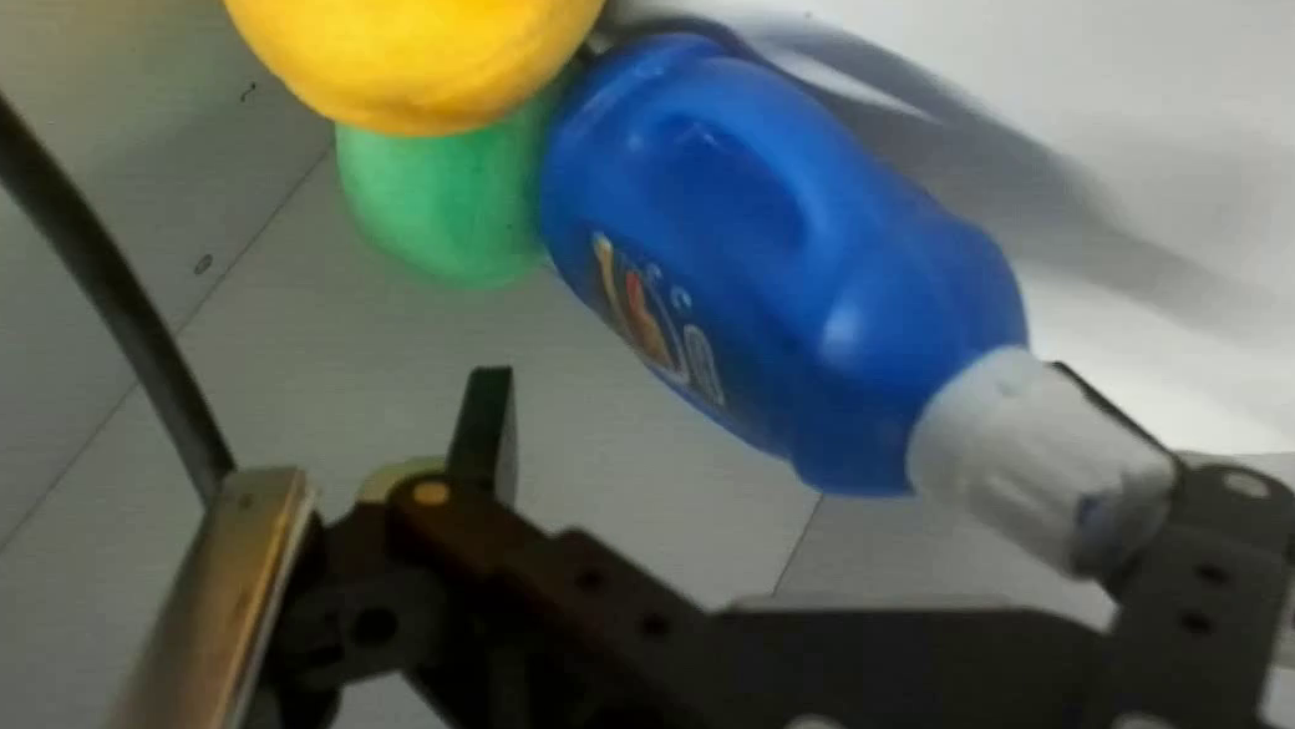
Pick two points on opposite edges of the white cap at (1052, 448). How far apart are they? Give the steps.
Actual size: about 2.5 cm
Edges: (1000, 532), (1086, 396)
Size in the image = sqrt((1086 - 1000)^2 + (532 - 396)^2) = 161 px
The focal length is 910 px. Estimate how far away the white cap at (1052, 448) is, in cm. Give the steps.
Depth = focal length * actual size / size in the image = 910 * 2.5 / 161 = 14.1 cm
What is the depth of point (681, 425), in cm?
34.1
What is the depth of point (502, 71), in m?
0.151
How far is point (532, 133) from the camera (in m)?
0.189
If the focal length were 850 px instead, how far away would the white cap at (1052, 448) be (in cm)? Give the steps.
Depth = focal length * actual size / size in the image = 850 * 2.5 / 161 = 13.2 cm
